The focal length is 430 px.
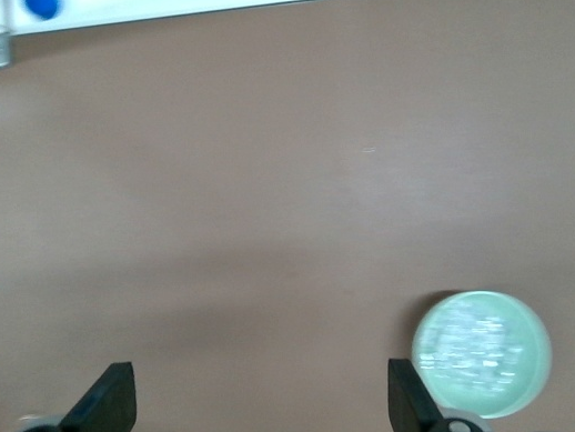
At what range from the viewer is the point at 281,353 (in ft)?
1.692

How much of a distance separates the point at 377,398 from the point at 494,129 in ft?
1.141

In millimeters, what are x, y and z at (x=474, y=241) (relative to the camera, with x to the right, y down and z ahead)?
(221, 30, 505)

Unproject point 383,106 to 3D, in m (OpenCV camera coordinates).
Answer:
(0.115, -0.132, 0.513)

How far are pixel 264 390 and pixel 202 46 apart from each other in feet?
1.399

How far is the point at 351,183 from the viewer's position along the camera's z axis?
1.687 feet

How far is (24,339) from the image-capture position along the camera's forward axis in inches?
21.03

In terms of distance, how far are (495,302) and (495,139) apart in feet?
0.625

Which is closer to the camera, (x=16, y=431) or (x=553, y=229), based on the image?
(x=553, y=229)

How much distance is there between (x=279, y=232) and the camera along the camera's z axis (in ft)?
1.700

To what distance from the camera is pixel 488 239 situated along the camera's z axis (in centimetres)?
50.4

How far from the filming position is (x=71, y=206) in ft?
1.750

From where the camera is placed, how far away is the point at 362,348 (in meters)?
0.510

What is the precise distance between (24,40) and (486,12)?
0.575m

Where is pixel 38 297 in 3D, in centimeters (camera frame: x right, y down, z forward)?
(-31.1, 10.1, 53.4)

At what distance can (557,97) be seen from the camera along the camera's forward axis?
502 mm

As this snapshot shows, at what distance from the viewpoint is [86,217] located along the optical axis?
0.532 meters

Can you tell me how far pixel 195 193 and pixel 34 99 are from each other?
0.240m

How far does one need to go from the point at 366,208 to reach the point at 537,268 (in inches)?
8.35
